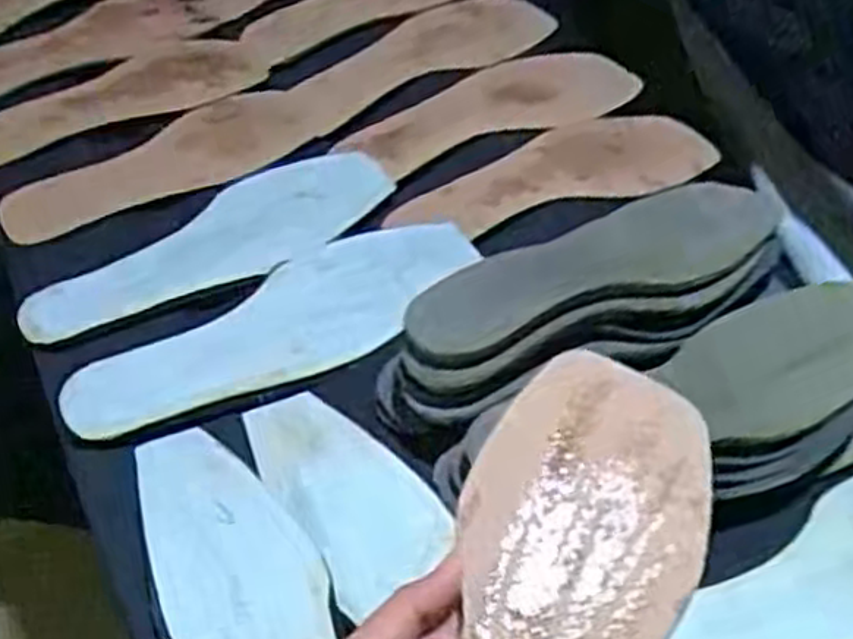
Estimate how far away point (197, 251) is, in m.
0.616
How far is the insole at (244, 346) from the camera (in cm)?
57.5
